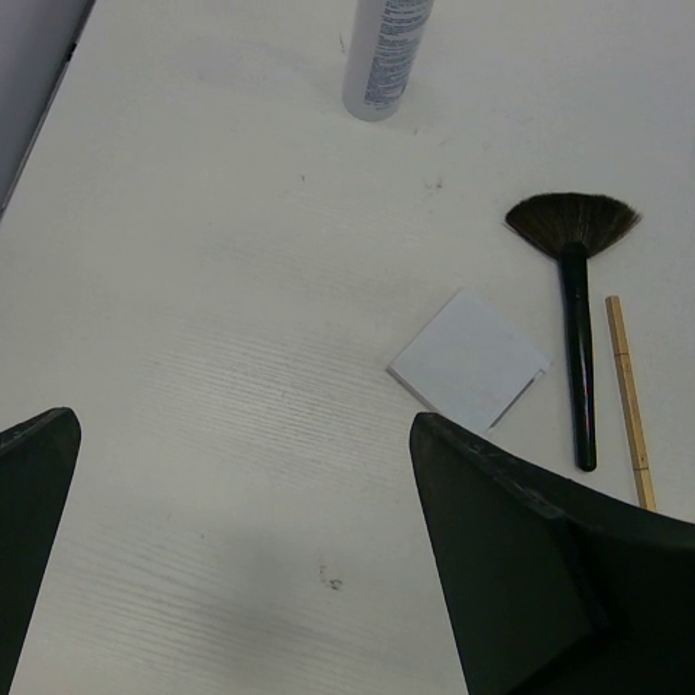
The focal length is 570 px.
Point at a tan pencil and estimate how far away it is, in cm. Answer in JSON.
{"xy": [613, 304], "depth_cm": 36.8}
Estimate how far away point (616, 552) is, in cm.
6.3
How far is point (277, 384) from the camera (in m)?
0.364
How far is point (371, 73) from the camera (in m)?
0.359
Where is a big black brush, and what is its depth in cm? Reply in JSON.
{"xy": [571, 228], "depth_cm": 37.5}
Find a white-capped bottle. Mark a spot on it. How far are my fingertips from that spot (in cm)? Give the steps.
Where the fingertips would meet: at (244, 421), depth ≈ 14.9 cm
White-capped bottle: at (388, 25), depth ≈ 31.9 cm
Ahead = object depth − fingertip depth = 31.9 − 14.9 = 17.0 cm
Right of the fingertips ≈ 7.6 cm
Down from the fingertips ≈ -20.6 cm
Distance = √(ahead² + right² + down²) = √(17.0² + 7.6² + (-20.6)²) = 27.8 cm
